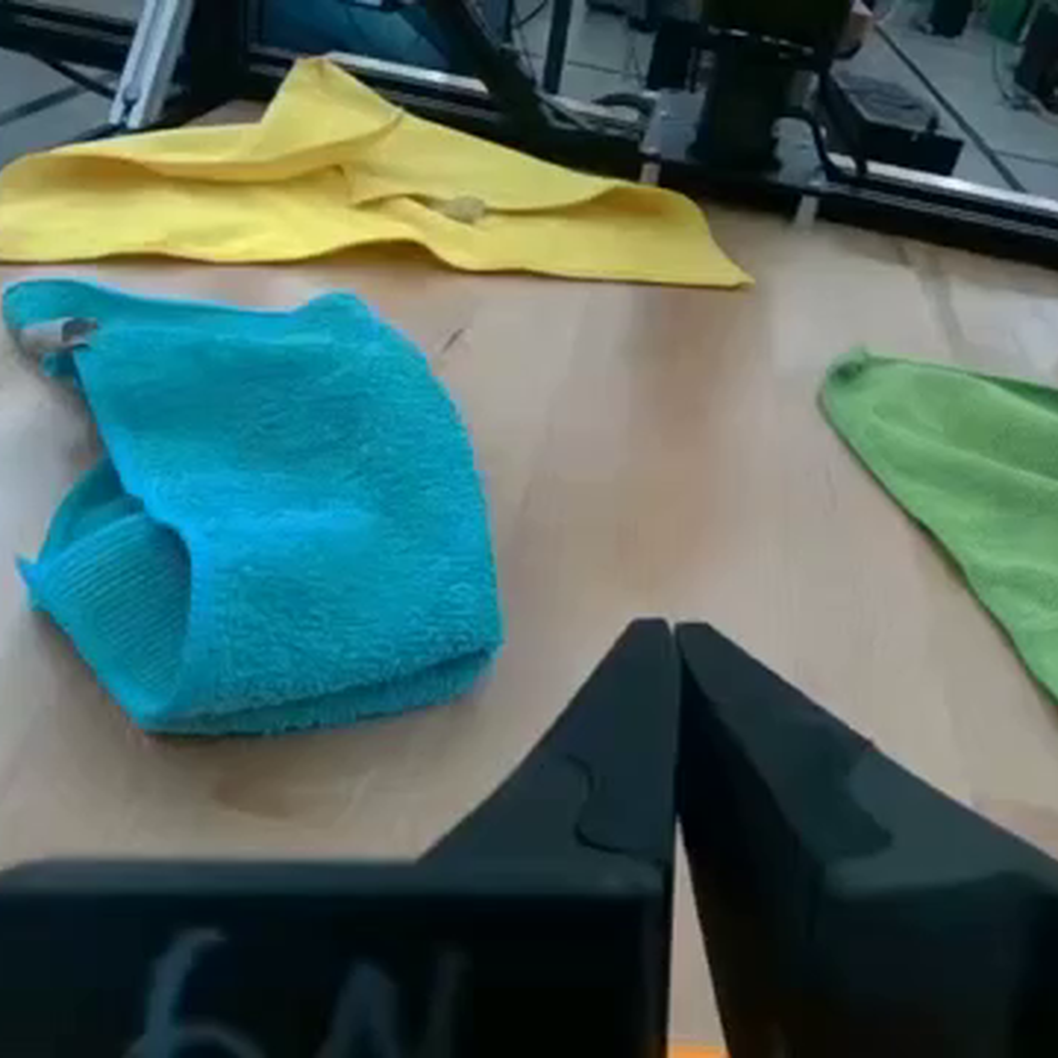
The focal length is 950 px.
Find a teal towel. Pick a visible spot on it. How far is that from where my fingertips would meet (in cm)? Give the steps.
Where the fingertips would meet: pixel (661, 694), depth ≈ 10.9 cm
Teal towel: pixel (263, 571), depth ≈ 21.4 cm
Forward = object depth - fingertip depth = 21.4 - 10.9 = 10.5 cm
Right of the fingertips ≈ -7.9 cm
Down from the fingertips ≈ -1.0 cm
Total distance = √(forward² + right² + down²) = √(10.5² + (-7.9)² + (-1.0)²) = 13.2 cm
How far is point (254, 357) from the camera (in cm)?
30.1
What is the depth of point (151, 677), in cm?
20.9
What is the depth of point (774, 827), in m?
0.063
